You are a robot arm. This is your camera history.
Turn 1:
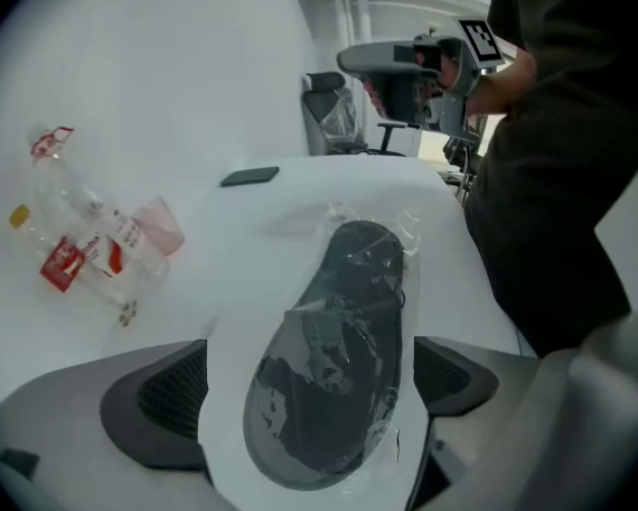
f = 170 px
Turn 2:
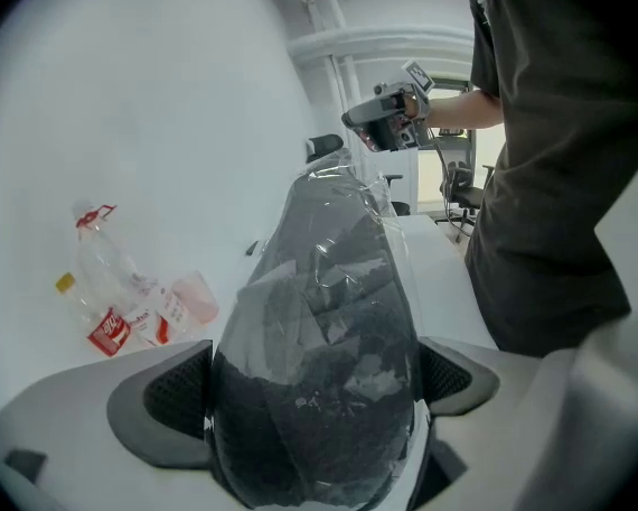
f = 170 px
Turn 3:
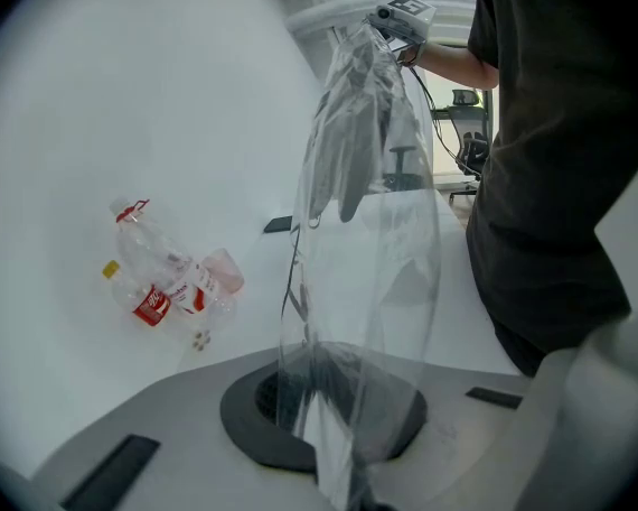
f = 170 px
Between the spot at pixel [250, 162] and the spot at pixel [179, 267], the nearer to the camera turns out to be the spot at pixel [179, 267].
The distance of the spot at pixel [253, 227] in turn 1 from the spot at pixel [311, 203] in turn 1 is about one hundred sixteen millimetres.
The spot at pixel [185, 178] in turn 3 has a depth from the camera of three hundred millimetres.
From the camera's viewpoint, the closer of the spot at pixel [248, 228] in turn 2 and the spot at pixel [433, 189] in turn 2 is the spot at pixel [248, 228] in turn 2.
